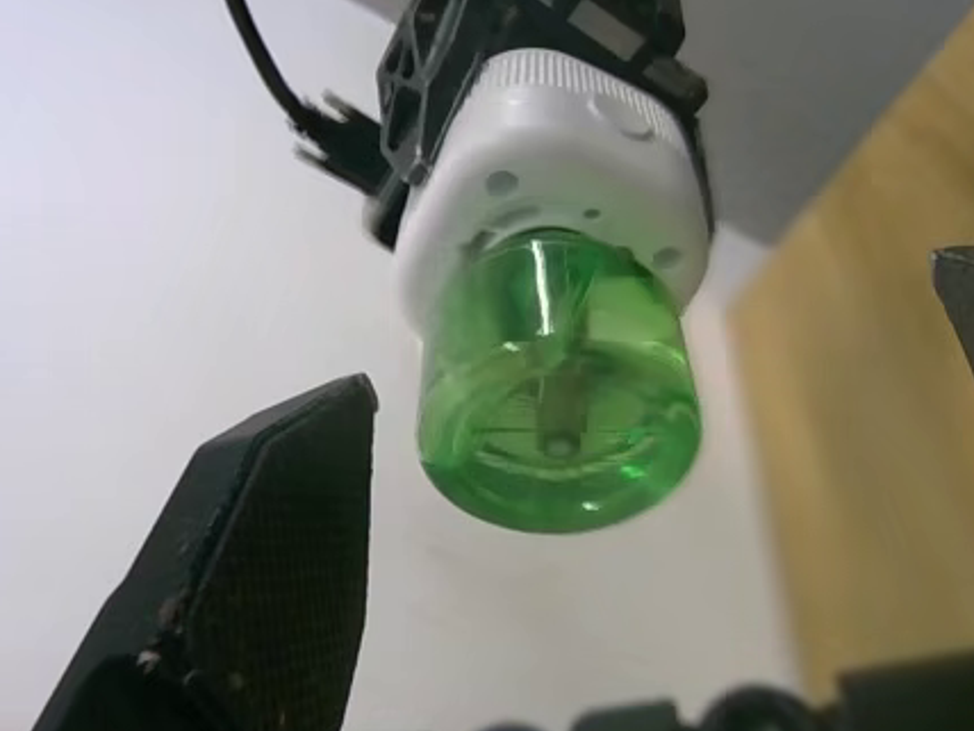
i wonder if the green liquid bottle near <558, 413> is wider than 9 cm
no
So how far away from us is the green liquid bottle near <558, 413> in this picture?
135 mm
